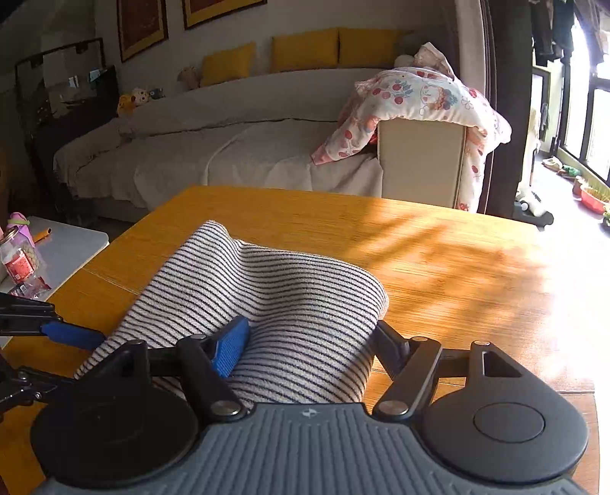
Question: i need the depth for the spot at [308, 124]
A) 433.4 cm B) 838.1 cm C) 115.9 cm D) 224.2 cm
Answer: C

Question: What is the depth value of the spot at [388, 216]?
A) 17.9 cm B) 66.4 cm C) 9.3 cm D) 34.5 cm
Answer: D

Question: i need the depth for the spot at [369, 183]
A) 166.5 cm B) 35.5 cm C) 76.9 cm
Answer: C

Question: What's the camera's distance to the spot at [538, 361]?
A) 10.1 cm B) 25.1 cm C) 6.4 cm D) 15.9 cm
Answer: D

